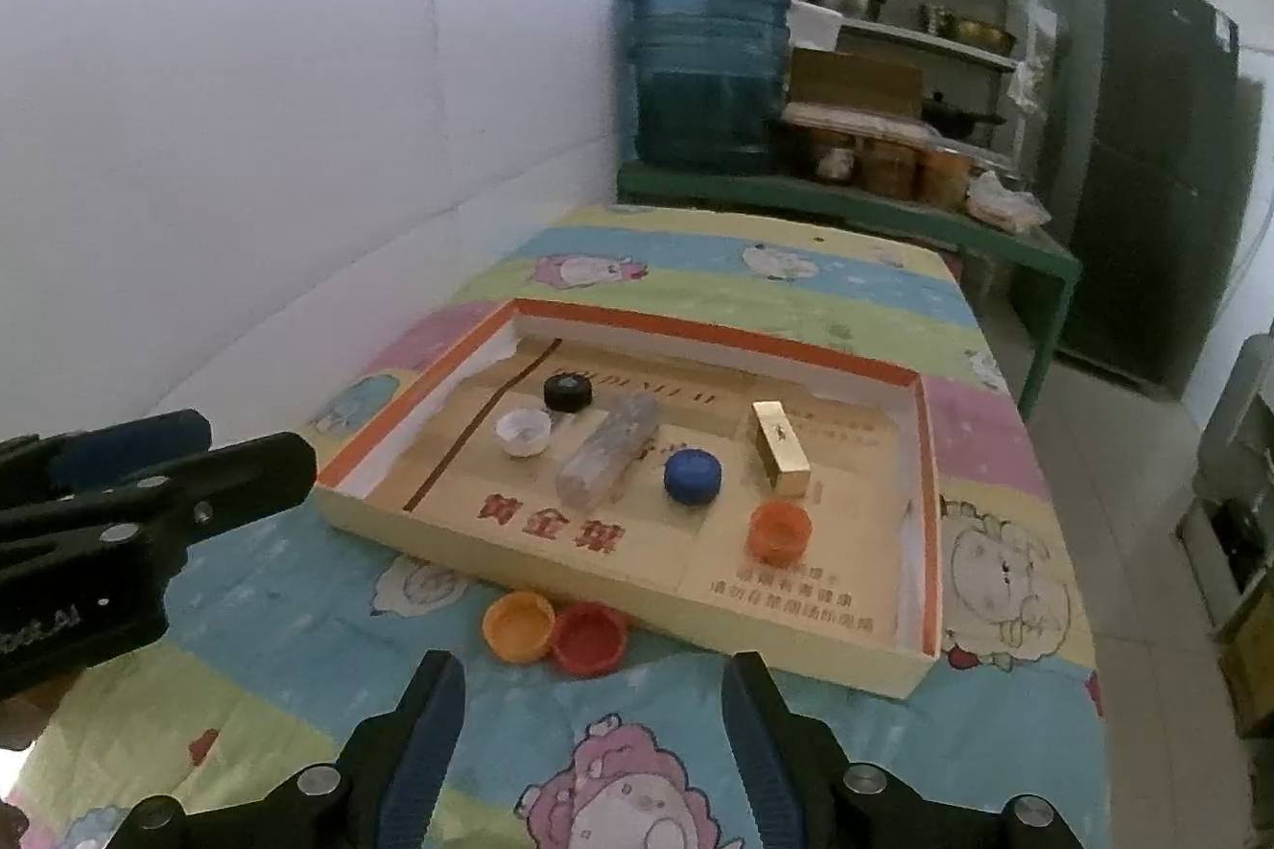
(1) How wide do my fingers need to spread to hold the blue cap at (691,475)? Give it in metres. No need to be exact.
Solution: ~0.03 metres.
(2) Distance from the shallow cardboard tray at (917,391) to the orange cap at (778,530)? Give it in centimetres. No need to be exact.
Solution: ~16 centimetres.
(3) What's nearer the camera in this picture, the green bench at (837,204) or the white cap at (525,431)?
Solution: The white cap.
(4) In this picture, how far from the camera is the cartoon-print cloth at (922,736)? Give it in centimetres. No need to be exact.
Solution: ~20 centimetres.
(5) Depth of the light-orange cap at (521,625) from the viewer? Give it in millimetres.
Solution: ~248 millimetres.
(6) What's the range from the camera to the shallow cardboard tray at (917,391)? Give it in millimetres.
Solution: ~338 millimetres.
